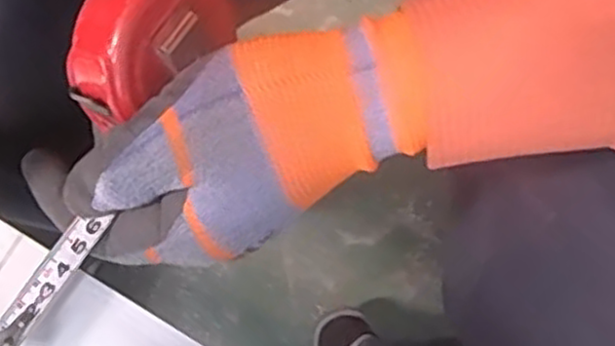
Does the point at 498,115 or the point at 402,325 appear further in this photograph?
the point at 402,325

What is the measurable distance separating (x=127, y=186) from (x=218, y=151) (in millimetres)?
37

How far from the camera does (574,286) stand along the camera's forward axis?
37.8 cm

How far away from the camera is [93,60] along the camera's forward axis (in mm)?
251

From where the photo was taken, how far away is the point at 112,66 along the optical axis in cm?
25.0

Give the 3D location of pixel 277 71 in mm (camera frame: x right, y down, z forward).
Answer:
(-11, -34, 251)

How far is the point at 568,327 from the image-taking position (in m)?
0.379

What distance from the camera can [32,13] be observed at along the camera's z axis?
1.157 feet

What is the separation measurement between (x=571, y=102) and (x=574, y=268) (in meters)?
0.142

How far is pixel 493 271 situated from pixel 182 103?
0.829ft

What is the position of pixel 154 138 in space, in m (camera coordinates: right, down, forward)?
(-0.052, -0.012, 0.247)

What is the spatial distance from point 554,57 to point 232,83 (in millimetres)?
101

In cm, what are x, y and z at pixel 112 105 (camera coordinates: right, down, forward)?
(-6.9, -2.4, 25.5)

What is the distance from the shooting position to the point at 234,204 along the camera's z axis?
0.826 feet

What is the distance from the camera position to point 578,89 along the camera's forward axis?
0.257 meters

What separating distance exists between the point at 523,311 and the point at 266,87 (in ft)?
0.738

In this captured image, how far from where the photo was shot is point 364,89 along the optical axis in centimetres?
25.6

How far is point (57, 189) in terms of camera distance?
28.4 cm
